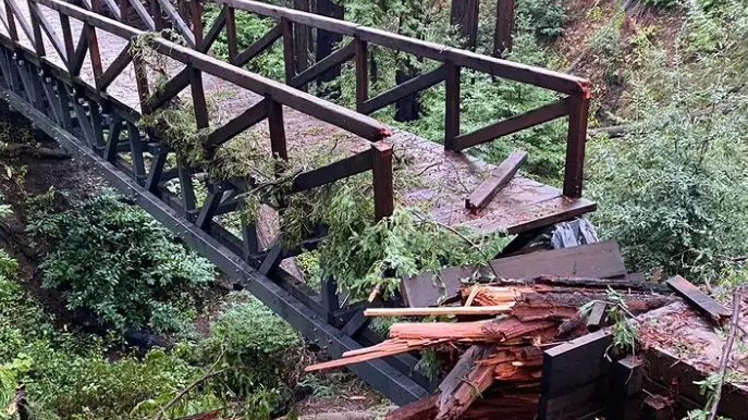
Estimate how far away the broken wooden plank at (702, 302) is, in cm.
388.3
